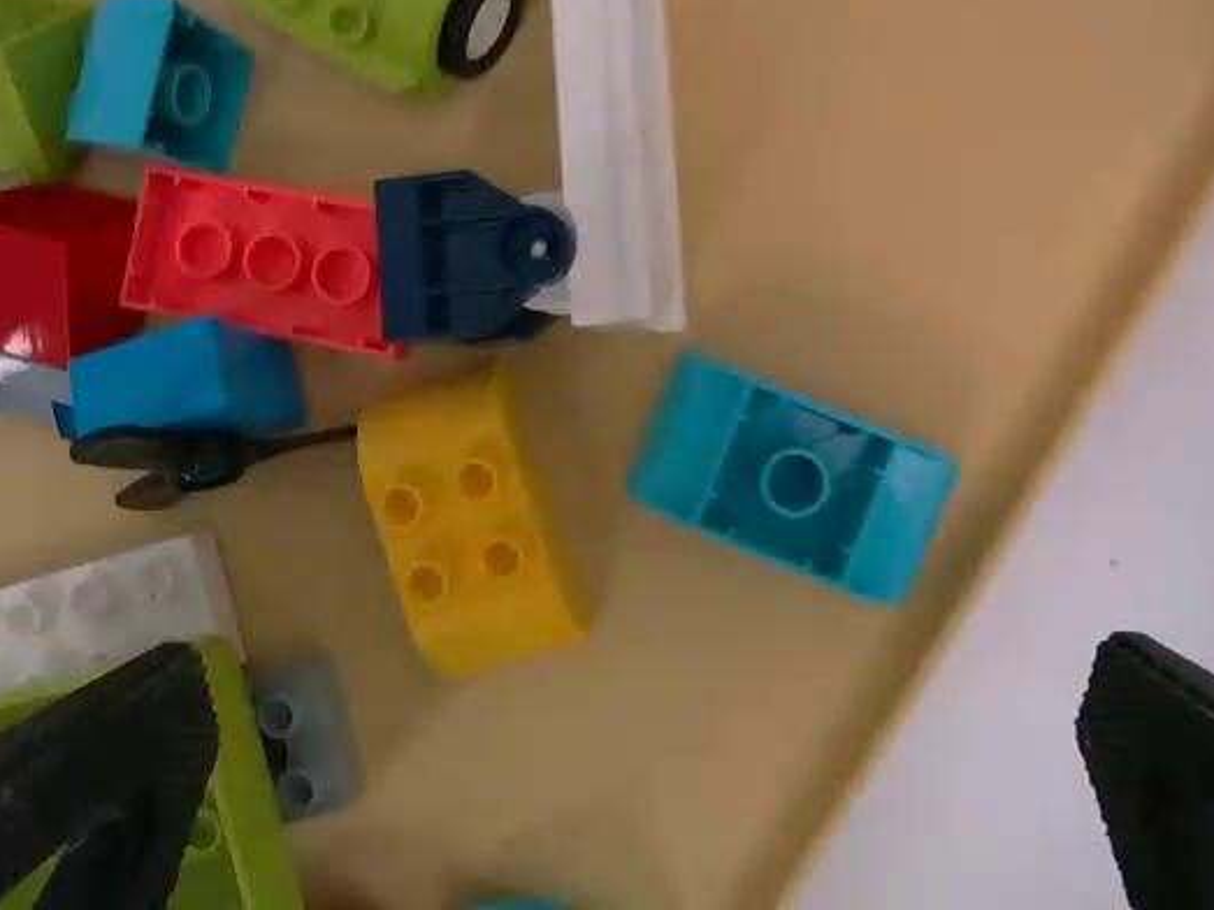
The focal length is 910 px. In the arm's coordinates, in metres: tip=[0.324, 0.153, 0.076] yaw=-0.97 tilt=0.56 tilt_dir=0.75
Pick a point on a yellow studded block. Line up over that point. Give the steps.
Yellow studded block: at (490, 597)
Spot straight below the gripper: (697, 564)
Error right in the image ≈ -0.040 m
Error up in the image ≈ -0.004 m
Image right, in the arm's axes = (cos(yaw), sin(yaw)) = (cos(-0.97), sin(-0.97)) = (0.565, -0.825)
Image up, in the arm's axes = (-sin(yaw), cos(yaw)) = (0.825, 0.565)
Move = error right · image right + error up · image up = -0.040 · (0.565, -0.825) + (-0.004) · (0.825, 0.565) = (-0.026, 0.031) m
Goal = tip + move = (0.324, 0.153) + (-0.026, 0.031) = (0.298, 0.184) m
Length of the move = √((-0.026)² + 0.031²) = 0.040 m
Already lined up (within 0.02 m)? 0.040 ≥ 0.02, so no
